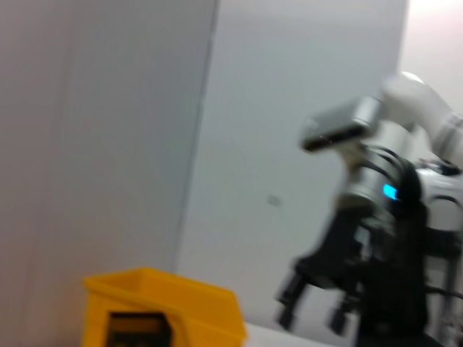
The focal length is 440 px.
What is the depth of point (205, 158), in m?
0.978
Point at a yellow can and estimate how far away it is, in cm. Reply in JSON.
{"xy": [163, 307], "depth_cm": 57.7}
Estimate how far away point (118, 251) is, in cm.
78.1
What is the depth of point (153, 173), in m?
0.851
